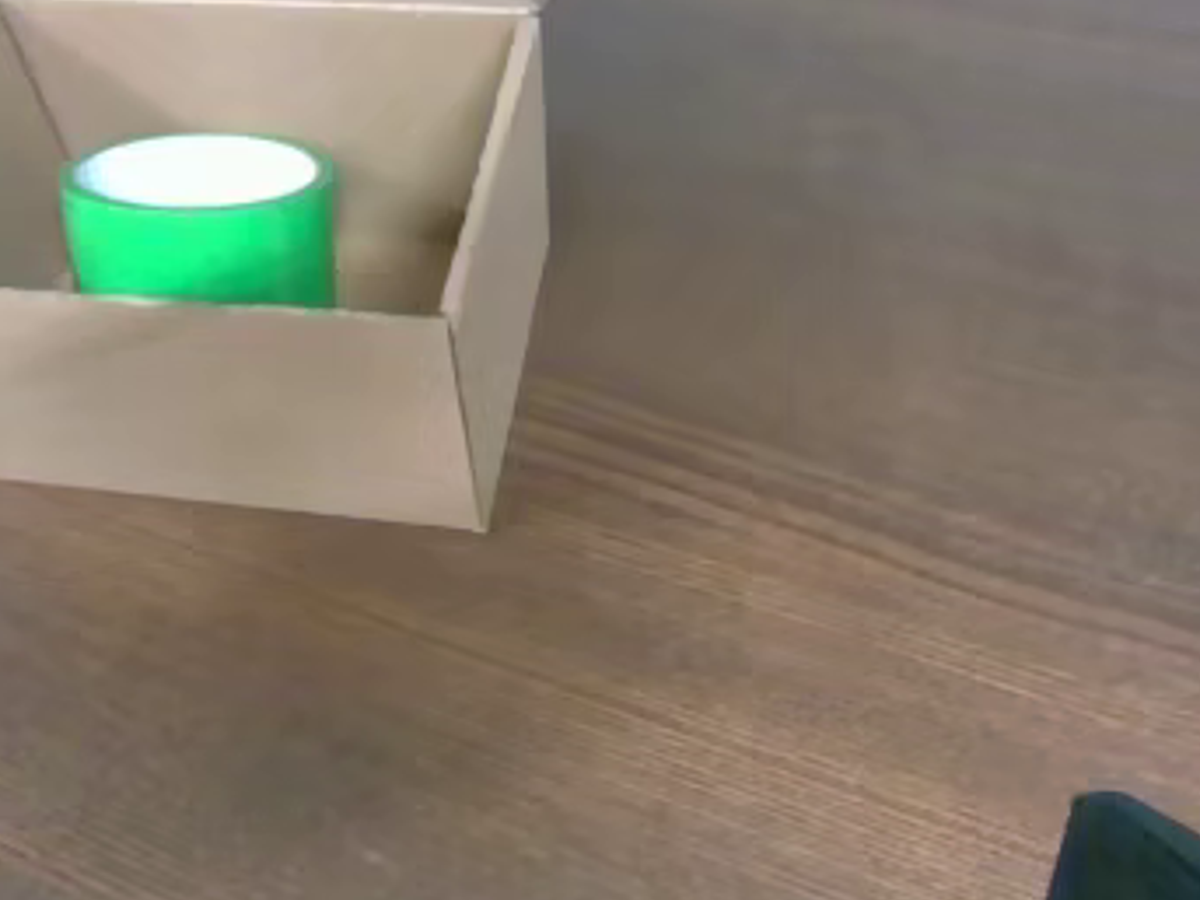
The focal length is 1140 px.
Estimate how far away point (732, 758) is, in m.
0.31
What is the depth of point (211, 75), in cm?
40.5
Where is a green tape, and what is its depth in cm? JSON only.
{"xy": [197, 211], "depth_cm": 33.8}
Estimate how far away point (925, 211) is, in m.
0.44
